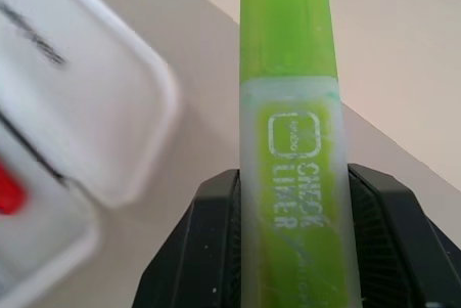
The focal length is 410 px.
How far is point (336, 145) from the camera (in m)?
0.088
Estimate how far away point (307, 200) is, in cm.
8.2
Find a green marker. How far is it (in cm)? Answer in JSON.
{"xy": [290, 198], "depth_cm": 8.2}
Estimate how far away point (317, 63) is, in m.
0.096
